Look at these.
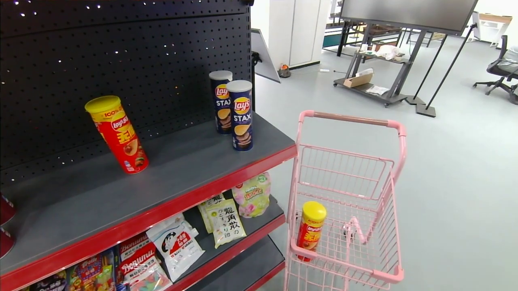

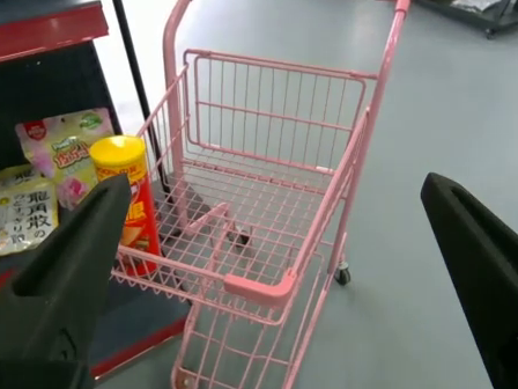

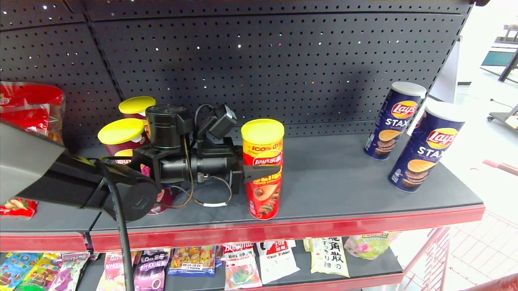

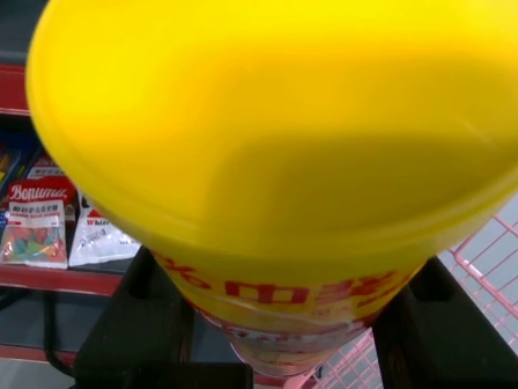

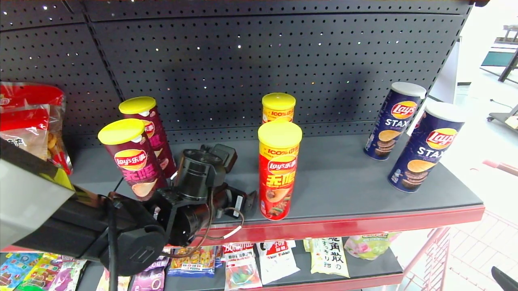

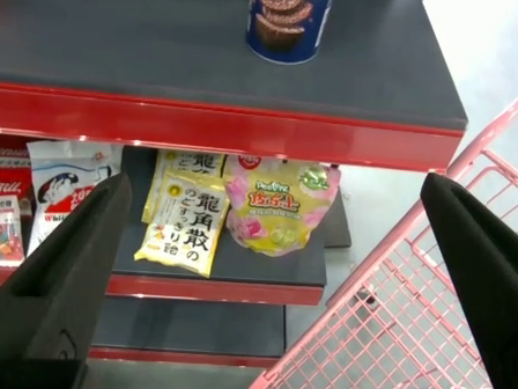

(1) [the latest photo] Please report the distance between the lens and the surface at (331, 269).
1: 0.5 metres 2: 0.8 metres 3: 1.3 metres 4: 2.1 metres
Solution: 3: 1.3 metres
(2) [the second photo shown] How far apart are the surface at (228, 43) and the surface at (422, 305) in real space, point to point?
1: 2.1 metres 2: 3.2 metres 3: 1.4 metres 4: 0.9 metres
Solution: 1: 2.1 metres
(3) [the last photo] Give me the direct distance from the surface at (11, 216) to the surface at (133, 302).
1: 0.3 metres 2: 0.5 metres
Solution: 2: 0.5 metres
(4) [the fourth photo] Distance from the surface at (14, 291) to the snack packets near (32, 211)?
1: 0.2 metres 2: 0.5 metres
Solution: 2: 0.5 metres
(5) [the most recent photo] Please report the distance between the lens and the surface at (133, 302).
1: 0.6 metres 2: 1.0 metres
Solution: 2: 1.0 metres
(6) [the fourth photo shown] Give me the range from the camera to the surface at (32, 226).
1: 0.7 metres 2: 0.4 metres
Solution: 1: 0.7 metres
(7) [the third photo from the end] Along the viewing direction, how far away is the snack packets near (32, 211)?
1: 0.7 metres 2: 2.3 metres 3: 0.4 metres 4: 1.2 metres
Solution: 1: 0.7 metres
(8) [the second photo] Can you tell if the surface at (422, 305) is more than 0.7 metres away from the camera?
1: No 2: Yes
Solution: 2: Yes
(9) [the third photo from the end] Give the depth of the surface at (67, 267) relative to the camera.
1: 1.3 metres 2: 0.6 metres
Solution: 2: 0.6 metres
